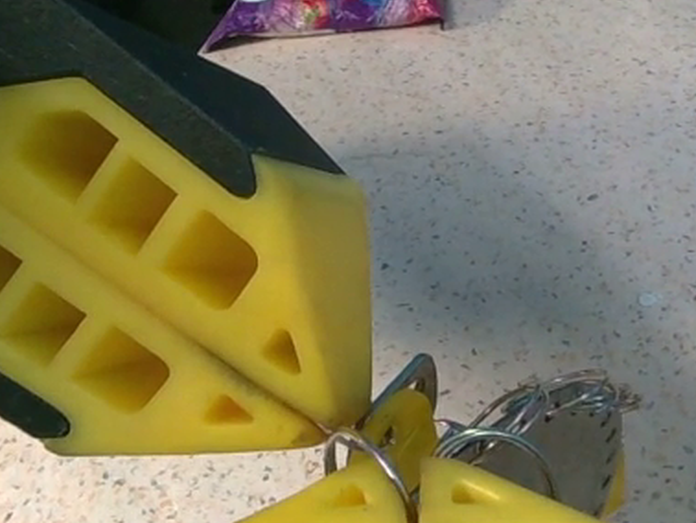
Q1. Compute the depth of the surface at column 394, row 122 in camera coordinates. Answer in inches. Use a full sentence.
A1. The camera's distance to the surface at column 394, row 122 comes out to 16in.

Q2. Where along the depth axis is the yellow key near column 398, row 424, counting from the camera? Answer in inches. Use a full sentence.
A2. The depth of the yellow key near column 398, row 424 is 4in.

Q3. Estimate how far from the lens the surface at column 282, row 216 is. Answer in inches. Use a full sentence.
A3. Seen from the camera, the surface at column 282, row 216 lies at a depth of 4in.

